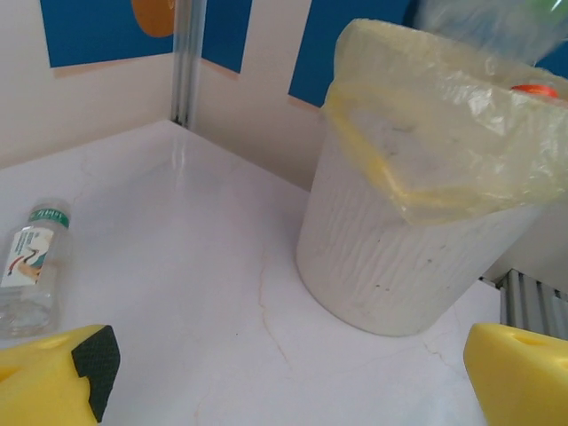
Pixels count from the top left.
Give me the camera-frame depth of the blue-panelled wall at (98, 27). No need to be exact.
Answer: around 53 centimetres
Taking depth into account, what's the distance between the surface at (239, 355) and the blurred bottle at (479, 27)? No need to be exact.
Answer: around 53 centimetres
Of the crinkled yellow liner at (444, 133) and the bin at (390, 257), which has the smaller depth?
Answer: the crinkled yellow liner
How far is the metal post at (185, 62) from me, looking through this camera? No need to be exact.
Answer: around 71 centimetres
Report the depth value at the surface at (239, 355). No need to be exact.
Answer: around 36 centimetres
